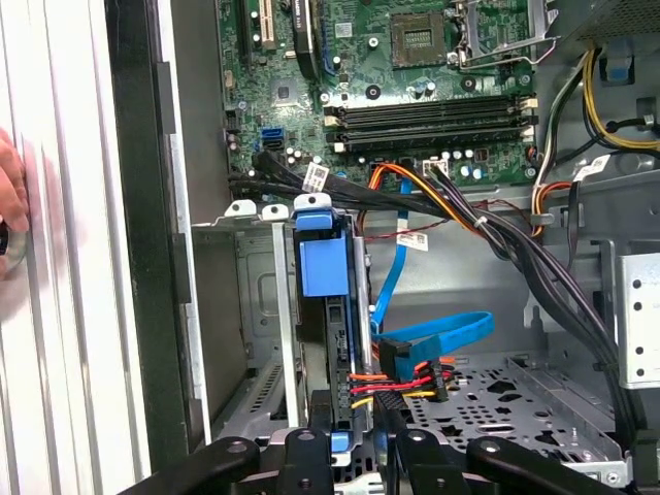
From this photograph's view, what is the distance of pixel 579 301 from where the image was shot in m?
0.23

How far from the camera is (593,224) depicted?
257mm

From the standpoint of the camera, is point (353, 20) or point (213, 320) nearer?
point (213, 320)

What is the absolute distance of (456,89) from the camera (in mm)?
324

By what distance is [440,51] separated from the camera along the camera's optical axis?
321 mm

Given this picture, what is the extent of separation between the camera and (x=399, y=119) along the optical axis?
1.052ft

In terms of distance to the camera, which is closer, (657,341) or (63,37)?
(657,341)

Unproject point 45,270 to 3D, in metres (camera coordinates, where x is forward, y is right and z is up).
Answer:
(0.367, -0.255, -0.017)

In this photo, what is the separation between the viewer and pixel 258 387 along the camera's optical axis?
0.29m

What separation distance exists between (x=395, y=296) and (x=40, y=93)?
36.1 cm

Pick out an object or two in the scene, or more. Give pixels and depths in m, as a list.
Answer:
- disk [336,345]: 0.199 m

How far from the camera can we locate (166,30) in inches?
7.14

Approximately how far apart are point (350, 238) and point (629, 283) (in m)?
0.13

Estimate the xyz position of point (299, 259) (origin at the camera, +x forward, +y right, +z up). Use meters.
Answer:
(0.194, -0.013, -0.003)

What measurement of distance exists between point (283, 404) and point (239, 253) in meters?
0.14

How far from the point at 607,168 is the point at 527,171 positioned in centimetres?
7.9

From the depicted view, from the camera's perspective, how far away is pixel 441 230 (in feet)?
1.14

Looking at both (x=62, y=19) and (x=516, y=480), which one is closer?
(x=516, y=480)
